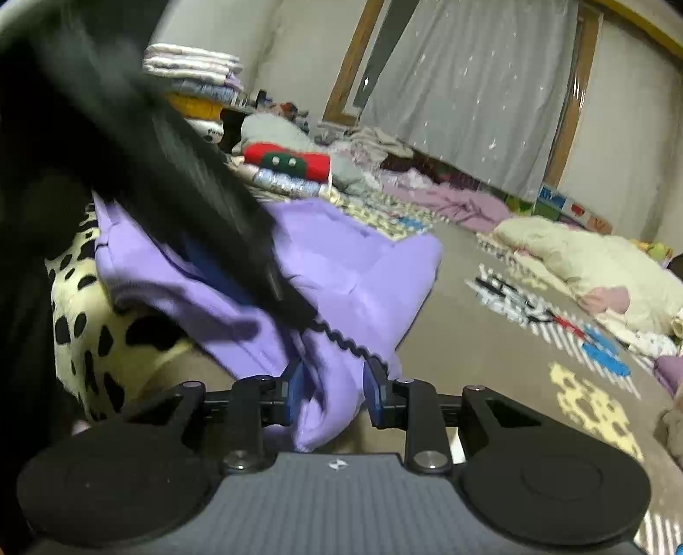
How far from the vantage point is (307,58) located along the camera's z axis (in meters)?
1.971

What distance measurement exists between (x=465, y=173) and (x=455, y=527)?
1.915 m

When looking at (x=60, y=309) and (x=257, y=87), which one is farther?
(x=257, y=87)

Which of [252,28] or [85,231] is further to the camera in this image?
[252,28]

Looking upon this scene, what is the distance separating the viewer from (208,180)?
7.1 cm

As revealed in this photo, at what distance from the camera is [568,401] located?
0.261 m

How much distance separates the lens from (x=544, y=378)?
0.969ft

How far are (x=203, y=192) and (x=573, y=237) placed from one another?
1208mm

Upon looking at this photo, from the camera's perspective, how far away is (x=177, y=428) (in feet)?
0.201

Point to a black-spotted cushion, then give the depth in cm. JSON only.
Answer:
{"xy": [87, 326], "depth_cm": 18.7}

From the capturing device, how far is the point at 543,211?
157.3 centimetres

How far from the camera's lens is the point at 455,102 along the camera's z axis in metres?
1.608

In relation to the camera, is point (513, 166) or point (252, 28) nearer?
point (513, 166)

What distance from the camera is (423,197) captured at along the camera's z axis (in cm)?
142.5

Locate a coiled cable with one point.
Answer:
(339, 339)

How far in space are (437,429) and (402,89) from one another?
2048mm

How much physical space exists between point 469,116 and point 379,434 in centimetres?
189.6

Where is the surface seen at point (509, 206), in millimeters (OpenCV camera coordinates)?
(973, -414, 1667)

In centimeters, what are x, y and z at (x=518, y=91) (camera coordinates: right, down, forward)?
(101.3, -107.0, 142.8)
